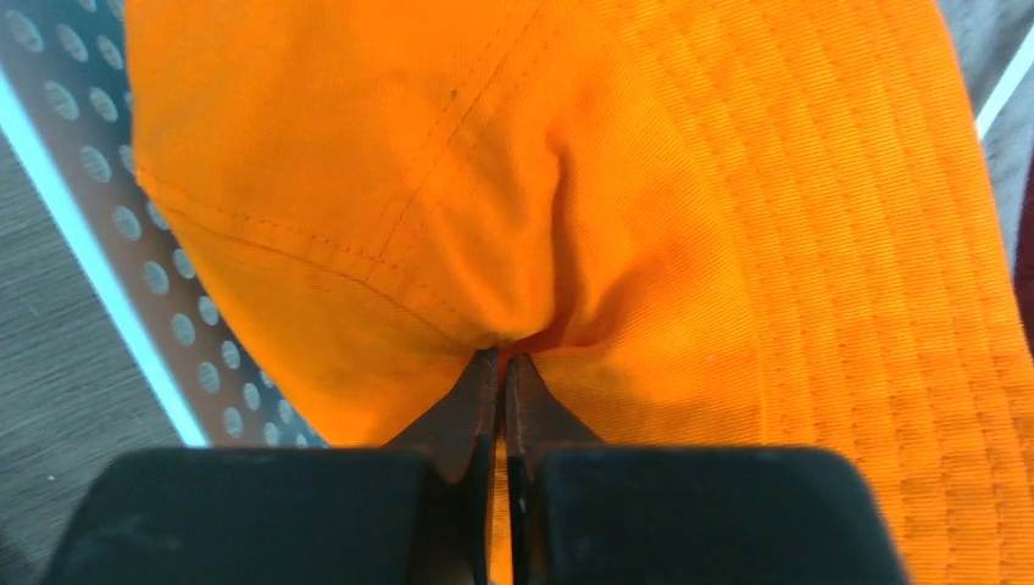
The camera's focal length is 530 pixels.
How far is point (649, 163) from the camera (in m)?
0.110
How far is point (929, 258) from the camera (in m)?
0.106
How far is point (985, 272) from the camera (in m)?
0.105
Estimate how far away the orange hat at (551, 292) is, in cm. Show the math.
Physical size ≈ 17.6 cm
Endpoints: (209, 292), (1012, 292)
Apparent size = 1012 - 209 = 803 px
Distance = focal length · physical size / apparent size = 530 · 17.6 / 803 = 11.6 cm
